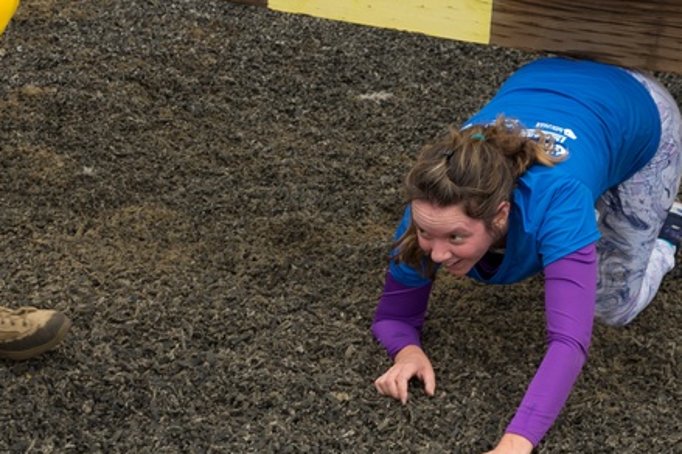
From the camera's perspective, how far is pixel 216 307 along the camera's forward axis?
4332 mm

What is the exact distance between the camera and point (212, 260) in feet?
15.2

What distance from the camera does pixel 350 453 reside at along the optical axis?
3.62m

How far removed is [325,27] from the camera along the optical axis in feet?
23.5

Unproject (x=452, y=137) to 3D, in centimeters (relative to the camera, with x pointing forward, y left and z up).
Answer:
(364, -27, 21)

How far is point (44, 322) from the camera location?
394 cm

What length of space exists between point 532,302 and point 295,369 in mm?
891

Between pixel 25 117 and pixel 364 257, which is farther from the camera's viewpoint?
pixel 25 117

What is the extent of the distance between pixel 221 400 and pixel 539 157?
40.0 inches

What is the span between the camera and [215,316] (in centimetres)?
428

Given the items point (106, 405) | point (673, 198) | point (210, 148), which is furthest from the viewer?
point (210, 148)

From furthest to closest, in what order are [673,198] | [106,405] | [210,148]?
[210,148] > [673,198] > [106,405]

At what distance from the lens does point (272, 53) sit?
668 cm

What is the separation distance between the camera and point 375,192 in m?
5.23

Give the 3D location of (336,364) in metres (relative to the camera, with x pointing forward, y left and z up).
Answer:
(4.04, 0.01, -0.37)

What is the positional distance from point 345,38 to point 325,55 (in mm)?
314

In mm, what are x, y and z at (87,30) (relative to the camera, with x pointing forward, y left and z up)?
(6813, 1154, 896)

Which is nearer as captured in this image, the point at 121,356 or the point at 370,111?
the point at 121,356

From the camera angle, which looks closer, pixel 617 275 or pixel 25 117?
pixel 617 275

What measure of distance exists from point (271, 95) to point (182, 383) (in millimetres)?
2440

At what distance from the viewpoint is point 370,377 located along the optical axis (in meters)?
3.99

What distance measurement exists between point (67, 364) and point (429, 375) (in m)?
0.96

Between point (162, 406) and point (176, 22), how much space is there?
3.55 meters
